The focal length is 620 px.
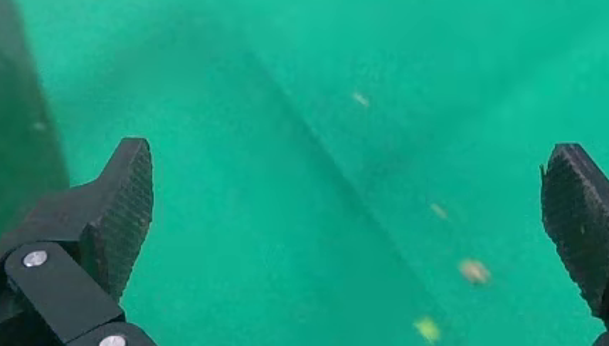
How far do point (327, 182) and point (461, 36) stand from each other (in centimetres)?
17.4

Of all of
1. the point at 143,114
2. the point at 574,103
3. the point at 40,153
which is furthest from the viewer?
the point at 40,153

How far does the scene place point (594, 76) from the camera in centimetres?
47.2

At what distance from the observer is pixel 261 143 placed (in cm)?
60.1

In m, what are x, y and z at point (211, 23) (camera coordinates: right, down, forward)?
(-0.104, -0.167, 0.684)

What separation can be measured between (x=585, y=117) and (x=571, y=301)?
5.43 inches

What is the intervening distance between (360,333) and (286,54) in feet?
0.926

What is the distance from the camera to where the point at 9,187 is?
5.158ft

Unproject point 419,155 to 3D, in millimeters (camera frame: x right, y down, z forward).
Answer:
(96, -15, 519)

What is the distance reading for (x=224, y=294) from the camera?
1.847 feet

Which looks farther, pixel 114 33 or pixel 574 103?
pixel 114 33

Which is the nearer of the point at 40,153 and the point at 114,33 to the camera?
the point at 114,33

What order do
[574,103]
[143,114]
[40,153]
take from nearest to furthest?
[574,103] < [143,114] < [40,153]

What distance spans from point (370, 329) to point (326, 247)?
7.9cm

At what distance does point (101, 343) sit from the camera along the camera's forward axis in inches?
3.34

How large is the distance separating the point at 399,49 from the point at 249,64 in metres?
0.163

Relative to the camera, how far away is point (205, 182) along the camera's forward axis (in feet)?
2.027

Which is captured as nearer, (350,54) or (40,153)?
(350,54)

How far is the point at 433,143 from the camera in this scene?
51.7 centimetres

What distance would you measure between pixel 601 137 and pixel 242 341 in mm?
331

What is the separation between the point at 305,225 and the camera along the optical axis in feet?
1.796

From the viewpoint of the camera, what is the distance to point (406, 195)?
515mm

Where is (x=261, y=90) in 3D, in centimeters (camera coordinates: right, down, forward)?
(-4.4, -8.4, 62.1)
